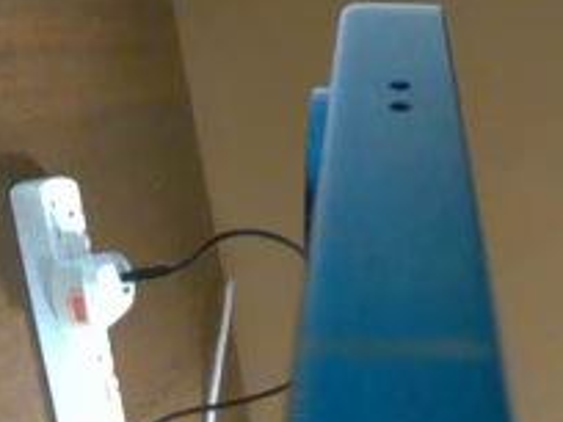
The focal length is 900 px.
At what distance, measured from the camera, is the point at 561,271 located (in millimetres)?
932

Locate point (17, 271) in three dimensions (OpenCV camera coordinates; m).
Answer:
(-0.179, 0.042, 0.635)

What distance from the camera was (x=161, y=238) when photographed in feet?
2.910

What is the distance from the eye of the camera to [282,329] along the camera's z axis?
1.042 meters

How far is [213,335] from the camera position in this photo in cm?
98.5

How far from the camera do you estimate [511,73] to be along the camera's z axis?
3.015ft

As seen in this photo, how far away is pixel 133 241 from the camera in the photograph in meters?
0.822

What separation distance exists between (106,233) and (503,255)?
425mm

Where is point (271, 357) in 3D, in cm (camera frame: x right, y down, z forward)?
(-0.9, 17.2, 105.1)

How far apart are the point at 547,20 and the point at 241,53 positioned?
0.331 meters

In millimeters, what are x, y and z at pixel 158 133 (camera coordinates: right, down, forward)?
(-120, -76, 918)

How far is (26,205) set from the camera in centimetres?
63.4

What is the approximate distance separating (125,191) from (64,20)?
0.520 feet

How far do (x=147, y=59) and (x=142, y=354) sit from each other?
0.974 feet

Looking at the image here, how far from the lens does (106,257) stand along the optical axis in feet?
2.113

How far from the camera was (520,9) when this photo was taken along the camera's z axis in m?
0.908
